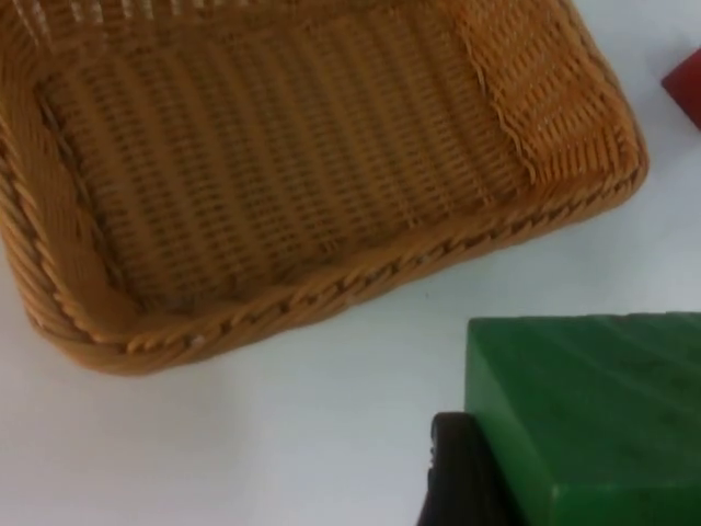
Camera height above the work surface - 30.7 centimetres
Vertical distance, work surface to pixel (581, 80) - 5.6 centimetres
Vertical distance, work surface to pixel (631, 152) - 6.5 centimetres
